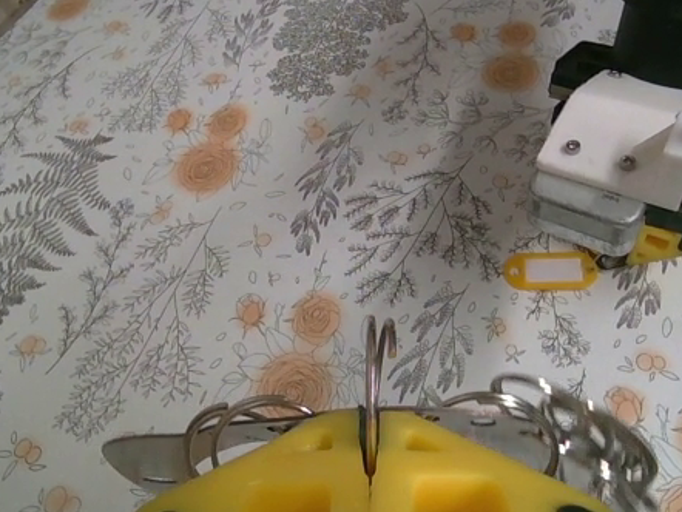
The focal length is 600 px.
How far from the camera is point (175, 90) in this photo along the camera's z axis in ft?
1.501

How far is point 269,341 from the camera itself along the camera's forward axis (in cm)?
33.4

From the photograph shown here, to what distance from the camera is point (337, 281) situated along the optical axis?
34.6 centimetres

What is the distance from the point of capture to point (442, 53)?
431 mm

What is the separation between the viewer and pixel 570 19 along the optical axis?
42.7cm

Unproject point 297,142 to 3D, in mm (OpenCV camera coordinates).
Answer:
(-30, -77, 408)

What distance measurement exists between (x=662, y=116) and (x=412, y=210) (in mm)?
166

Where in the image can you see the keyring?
[380, 352]

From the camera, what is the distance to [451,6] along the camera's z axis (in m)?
0.457

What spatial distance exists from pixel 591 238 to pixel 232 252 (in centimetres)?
21.5

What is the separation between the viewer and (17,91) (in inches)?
19.27

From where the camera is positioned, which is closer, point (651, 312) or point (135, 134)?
point (651, 312)

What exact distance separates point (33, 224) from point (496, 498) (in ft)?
1.346

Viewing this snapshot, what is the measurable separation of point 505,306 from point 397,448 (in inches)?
10.00

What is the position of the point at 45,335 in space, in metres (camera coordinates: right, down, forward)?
(-0.174, 0.047, 0.361)

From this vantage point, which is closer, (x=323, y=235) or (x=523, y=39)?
(x=323, y=235)

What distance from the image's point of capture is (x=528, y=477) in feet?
0.233

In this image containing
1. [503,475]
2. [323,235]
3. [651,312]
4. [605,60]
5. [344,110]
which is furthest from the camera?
[344,110]
